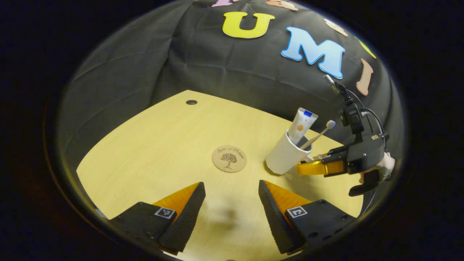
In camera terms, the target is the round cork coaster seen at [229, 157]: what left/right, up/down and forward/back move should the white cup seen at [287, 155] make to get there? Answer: 13.2 cm to the left, 1.5 cm down, 6.1 cm forward.
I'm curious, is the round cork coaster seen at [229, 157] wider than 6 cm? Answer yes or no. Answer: Yes.
